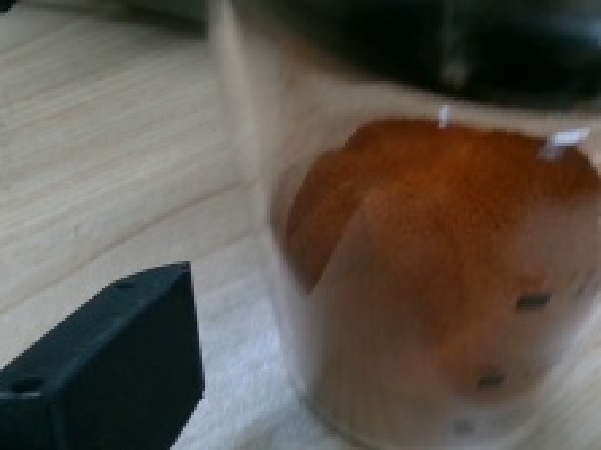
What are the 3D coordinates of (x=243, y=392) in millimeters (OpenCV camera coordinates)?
(-12, 36, 128)

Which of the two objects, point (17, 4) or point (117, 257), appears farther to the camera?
point (17, 4)

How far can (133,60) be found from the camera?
0.636ft

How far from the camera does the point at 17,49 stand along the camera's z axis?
7.89 inches

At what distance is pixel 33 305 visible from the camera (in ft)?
0.476

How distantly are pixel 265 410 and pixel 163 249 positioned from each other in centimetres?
5.0

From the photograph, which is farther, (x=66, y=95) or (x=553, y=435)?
(x=66, y=95)

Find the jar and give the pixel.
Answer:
[446, 270]

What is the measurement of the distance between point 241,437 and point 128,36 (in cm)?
13.7

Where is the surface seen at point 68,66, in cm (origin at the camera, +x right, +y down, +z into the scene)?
(-6.9, -4.8, 19.3)

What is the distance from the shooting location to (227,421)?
0.409 ft

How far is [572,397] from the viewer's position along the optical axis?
0.121 m

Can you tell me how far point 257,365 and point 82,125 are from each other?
9.0 centimetres

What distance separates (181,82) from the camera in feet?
0.613

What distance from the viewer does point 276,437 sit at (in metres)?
0.122

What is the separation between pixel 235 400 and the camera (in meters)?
0.128

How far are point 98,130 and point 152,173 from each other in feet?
0.077
